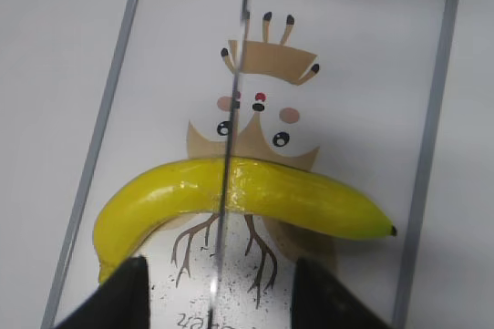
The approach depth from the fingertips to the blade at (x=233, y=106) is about 7.7 inches.
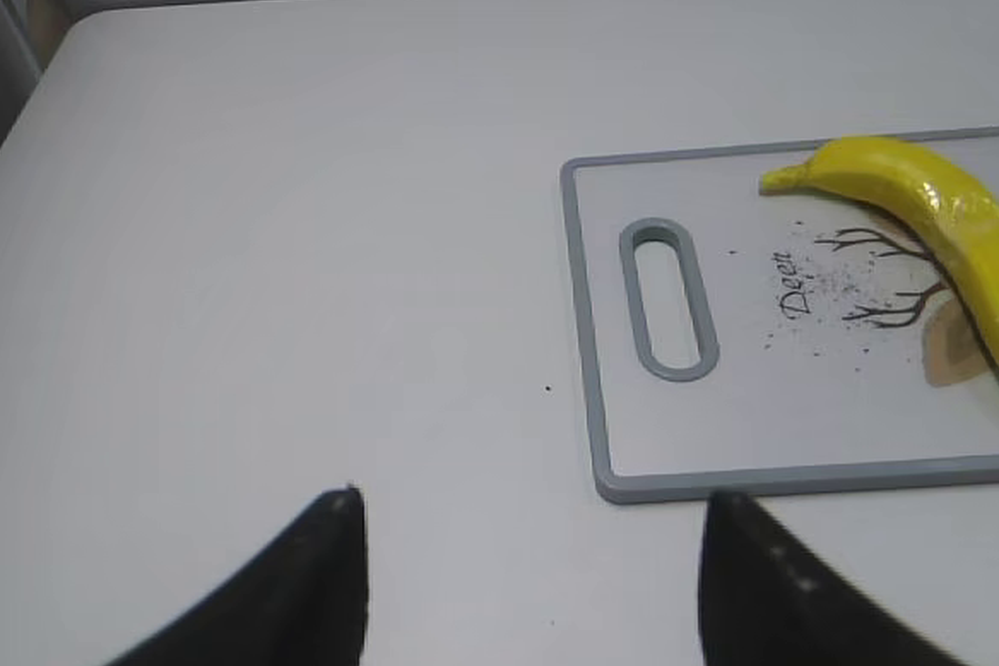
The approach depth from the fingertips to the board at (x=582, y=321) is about 12.0 inches.
